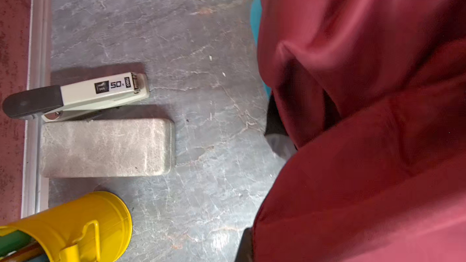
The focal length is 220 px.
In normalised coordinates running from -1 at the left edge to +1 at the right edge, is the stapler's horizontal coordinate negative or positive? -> negative
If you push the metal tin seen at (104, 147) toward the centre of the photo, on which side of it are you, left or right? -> left
